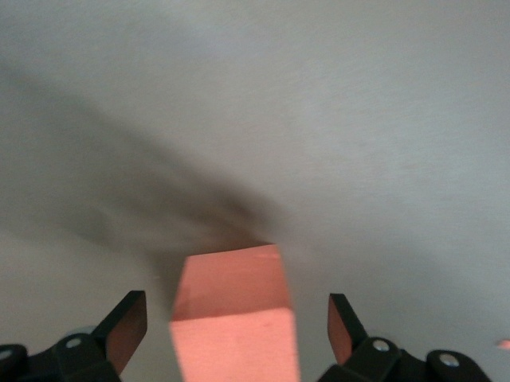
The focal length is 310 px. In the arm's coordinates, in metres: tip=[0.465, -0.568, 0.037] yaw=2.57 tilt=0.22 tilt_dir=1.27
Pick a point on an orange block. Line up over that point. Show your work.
Orange block: pixel (233, 324)
Spot straight below the gripper: (238, 311)
Gap right in the image ≈ -0.002 m
Gap up in the image ≈ 0.013 m, ignoring height (the point only appears below the landing spot because of the viewpoint)
Image right, in the arm's axes = (cos(yaw), sin(yaw)) = (cos(2.57), sin(2.57)) = (-0.841, 0.541)
Image up, in the arm's axes = (-sin(yaw), cos(yaw)) = (-0.541, -0.841)
Move = gap right × image right + gap up × image up = -0.002 × (-0.841, 0.541) + 0.013 × (-0.541, -0.841) = (-0.005, -0.012) m
Goal = tip + move = (0.465, -0.568) + (-0.005, -0.012) = (0.460, -0.580) m
Length of the move = √((-0.005)² + (-0.012)²) = 0.013 m
Lined up already (within 0.02 m)? 0.013 < 0.02, so yes
